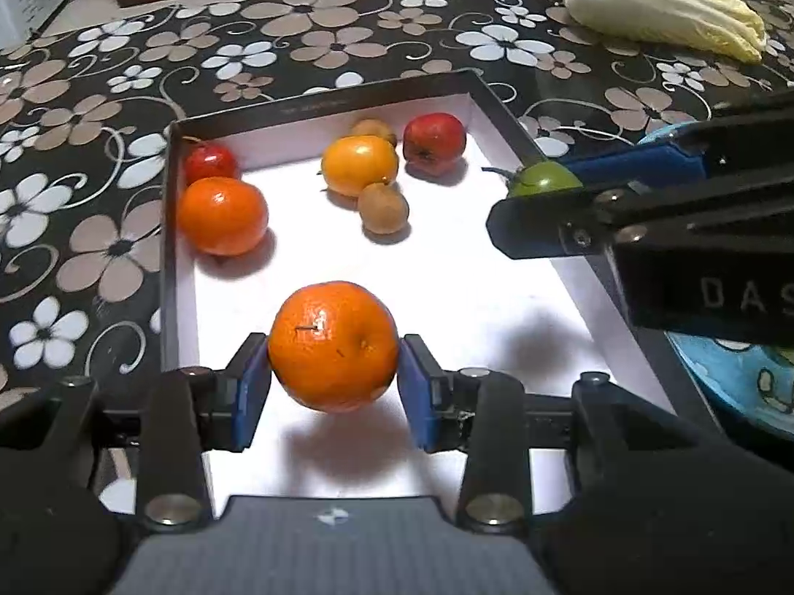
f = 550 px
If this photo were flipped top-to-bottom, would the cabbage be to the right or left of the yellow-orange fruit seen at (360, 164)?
right
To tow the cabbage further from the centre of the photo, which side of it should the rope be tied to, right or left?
right
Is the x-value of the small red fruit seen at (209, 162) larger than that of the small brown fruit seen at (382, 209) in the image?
no
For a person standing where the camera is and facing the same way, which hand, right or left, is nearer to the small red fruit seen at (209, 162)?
left
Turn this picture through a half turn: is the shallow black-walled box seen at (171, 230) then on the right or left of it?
right
